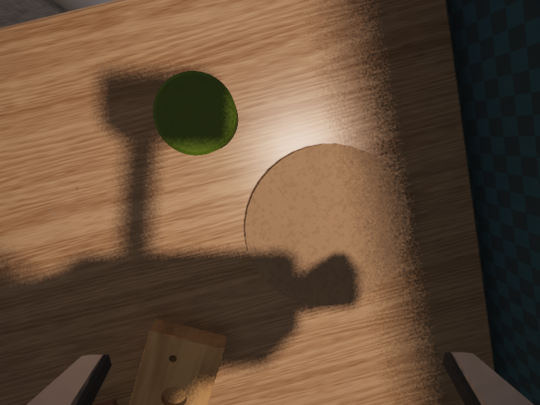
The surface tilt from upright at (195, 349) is 90°.
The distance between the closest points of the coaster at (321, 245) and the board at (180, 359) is 43 millimeters.
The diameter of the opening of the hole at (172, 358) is 4 millimeters.
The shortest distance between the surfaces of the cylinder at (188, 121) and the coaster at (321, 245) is 26 millimeters.
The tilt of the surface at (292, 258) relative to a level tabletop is 0°.
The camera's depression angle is 79°.
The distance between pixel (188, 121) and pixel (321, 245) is 102 millimeters.
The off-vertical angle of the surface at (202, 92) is 90°.
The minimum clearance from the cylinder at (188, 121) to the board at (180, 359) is 103 millimeters.
